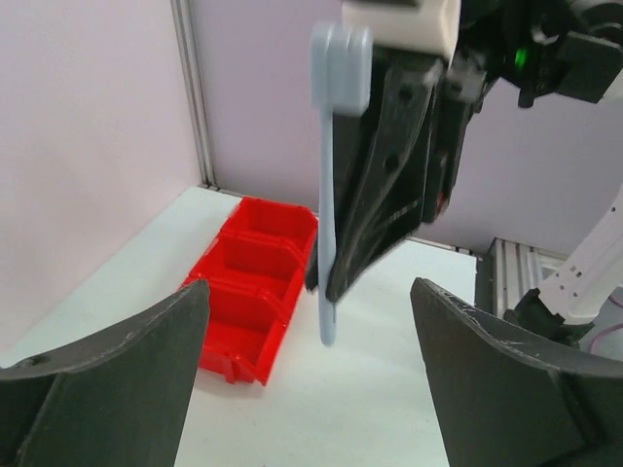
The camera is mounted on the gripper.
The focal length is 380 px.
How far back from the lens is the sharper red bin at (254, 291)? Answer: 60.8 centimetres
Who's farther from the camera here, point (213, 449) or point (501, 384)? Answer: point (213, 449)
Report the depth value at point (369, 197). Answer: 19.6 centimetres
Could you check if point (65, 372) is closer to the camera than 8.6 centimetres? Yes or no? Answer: yes
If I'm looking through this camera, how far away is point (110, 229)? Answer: 74.1 centimetres
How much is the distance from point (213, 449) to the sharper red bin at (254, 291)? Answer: 22.6 centimetres
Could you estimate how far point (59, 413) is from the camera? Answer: 6.1 centimetres
